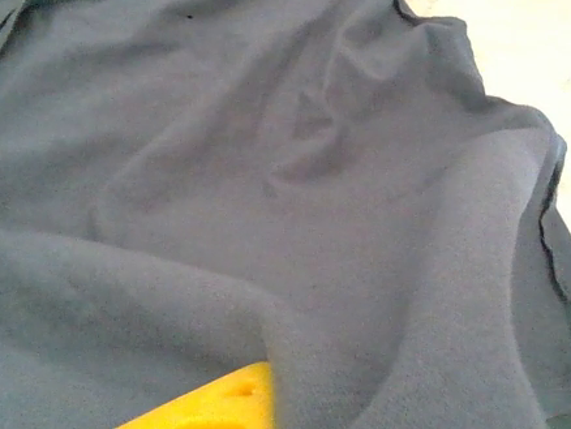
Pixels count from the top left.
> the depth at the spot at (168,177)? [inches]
Approx. 12.1 inches
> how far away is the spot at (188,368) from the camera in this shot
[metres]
Approx. 0.253 metres
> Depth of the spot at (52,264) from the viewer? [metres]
Approx. 0.266 metres
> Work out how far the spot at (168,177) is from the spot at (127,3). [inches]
Approx. 5.9 inches
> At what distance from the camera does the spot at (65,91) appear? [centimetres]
Approx. 32.8 centimetres
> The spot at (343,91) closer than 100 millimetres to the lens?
No
